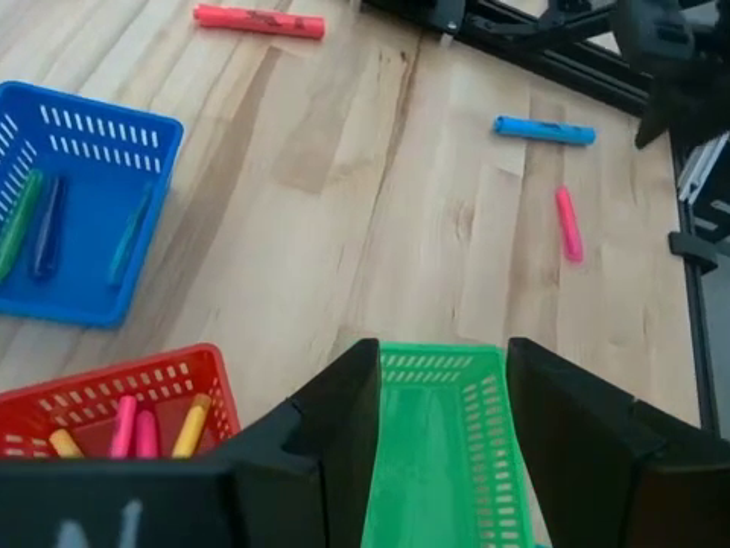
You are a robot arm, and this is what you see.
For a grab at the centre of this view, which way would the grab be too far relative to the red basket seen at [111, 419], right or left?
right
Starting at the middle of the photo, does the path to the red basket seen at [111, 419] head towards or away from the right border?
away from
